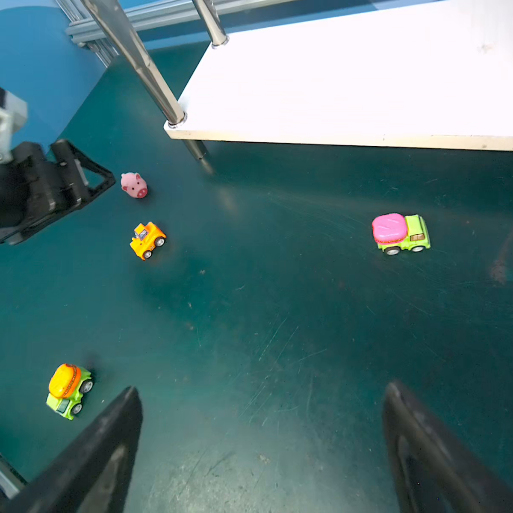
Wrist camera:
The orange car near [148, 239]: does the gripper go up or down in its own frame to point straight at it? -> Down
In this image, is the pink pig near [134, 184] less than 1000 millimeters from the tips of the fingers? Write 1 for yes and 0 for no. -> 1
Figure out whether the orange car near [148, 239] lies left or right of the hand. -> Left
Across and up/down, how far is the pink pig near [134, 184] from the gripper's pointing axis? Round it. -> Left 18 centimeters, down 5 centimeters
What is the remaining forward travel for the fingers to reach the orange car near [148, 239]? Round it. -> 28 centimeters
